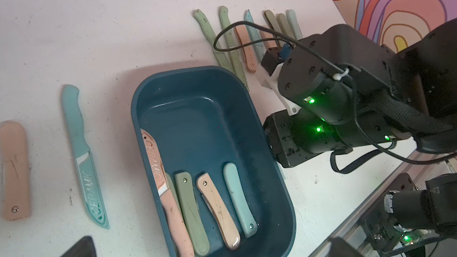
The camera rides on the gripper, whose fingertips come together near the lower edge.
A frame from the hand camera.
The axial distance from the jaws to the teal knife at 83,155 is 16.4 centimeters.
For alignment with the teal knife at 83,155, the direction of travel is left.
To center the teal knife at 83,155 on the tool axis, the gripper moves 14.7 centimeters to the left and 7.3 centimeters down.
